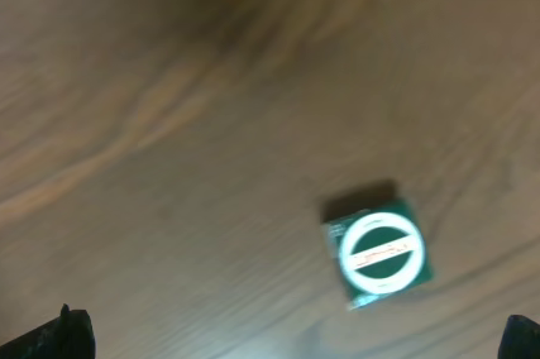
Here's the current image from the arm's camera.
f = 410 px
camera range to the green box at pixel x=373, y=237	28.4 cm
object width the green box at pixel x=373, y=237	6.1 cm
